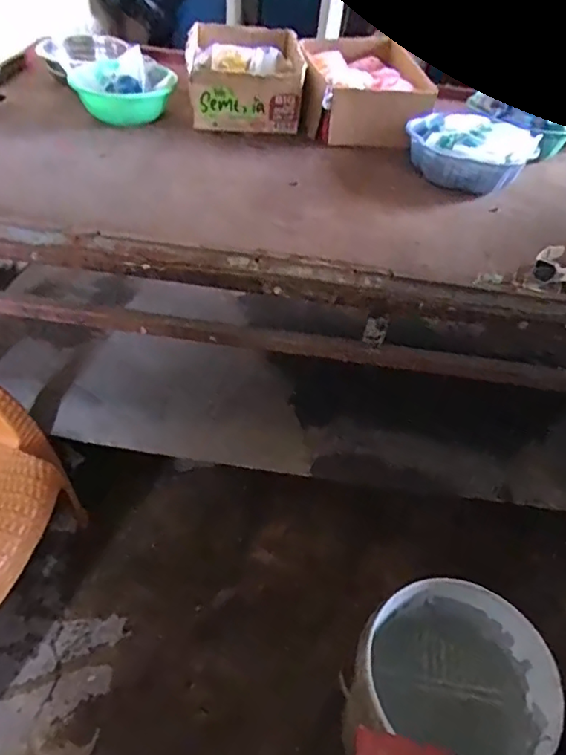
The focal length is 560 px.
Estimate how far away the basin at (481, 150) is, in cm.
121.8
